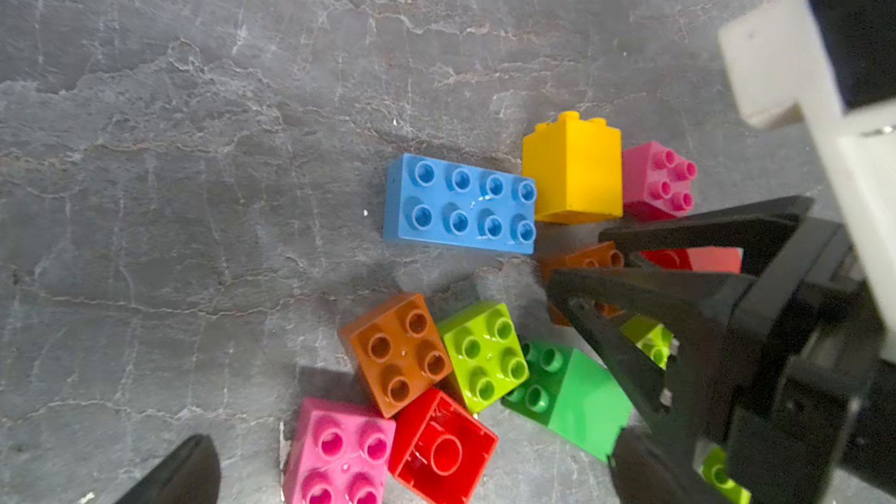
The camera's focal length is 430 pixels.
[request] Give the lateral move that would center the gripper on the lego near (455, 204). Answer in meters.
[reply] Right: 0.02 m
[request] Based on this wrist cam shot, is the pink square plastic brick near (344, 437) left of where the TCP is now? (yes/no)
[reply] Yes
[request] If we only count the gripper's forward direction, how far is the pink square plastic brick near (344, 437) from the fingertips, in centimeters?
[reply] About 3 cm
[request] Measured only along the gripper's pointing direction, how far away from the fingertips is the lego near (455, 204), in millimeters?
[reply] About 94 mm
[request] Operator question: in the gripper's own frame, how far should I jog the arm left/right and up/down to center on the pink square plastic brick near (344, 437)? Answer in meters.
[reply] Left: 0.02 m, down: 0.04 m
